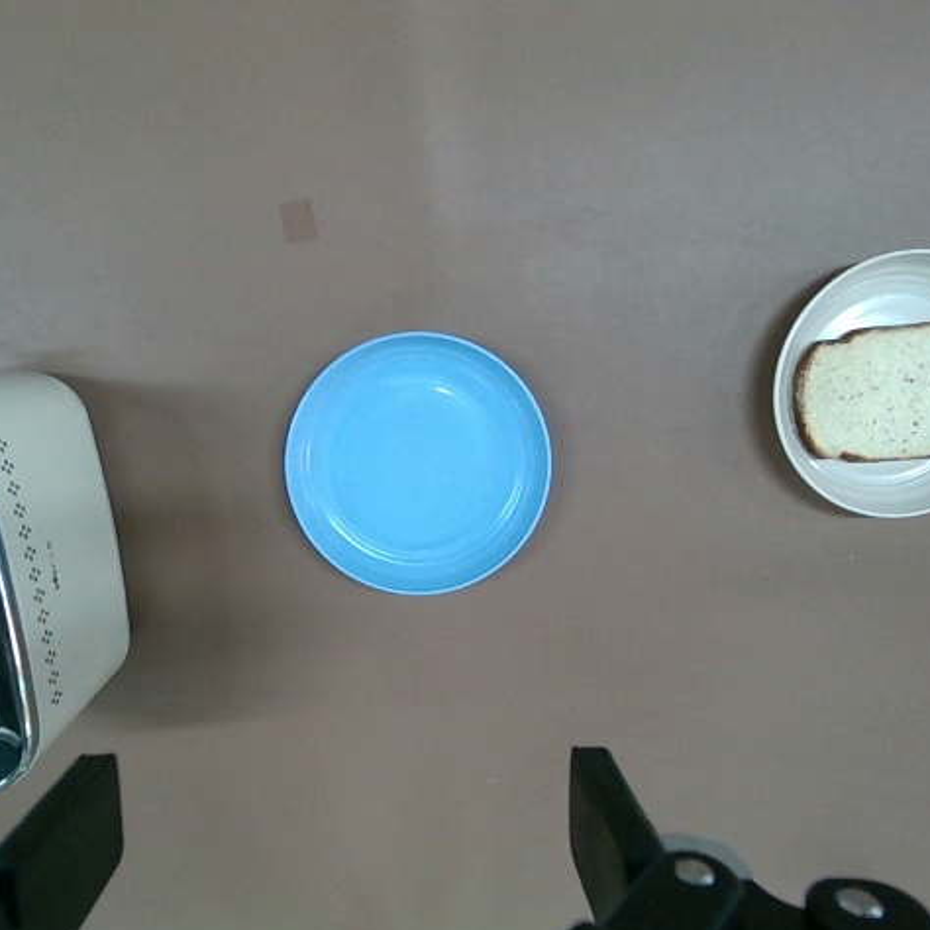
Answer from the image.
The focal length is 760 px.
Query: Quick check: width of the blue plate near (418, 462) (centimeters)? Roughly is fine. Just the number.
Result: 20
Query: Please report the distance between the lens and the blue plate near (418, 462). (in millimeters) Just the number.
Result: 585
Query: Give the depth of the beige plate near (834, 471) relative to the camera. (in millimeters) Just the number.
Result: 583
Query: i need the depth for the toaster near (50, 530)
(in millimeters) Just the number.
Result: 480
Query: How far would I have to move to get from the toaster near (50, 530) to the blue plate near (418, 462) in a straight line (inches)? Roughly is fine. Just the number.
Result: 10
